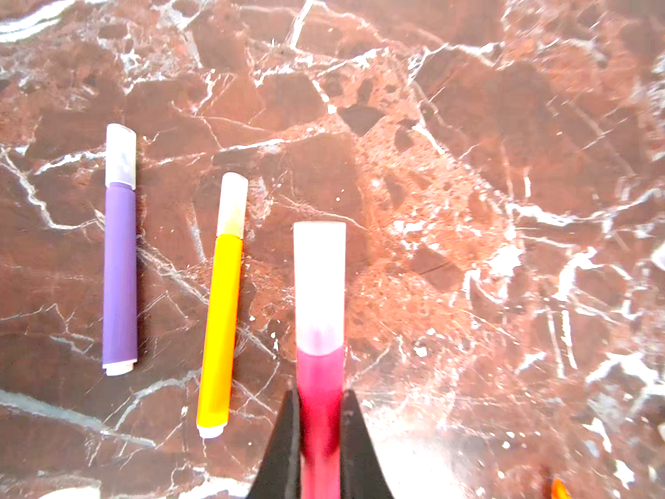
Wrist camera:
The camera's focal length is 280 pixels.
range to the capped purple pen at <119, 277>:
151 mm.
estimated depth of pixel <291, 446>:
70 mm.
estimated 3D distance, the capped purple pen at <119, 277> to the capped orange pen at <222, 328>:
64 mm.
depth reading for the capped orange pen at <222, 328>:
150 mm.
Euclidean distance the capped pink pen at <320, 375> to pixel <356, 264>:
96 mm.
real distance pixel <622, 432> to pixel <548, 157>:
162 mm.
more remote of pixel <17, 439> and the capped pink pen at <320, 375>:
Pixel <17, 439>.
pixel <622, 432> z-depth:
168 mm.
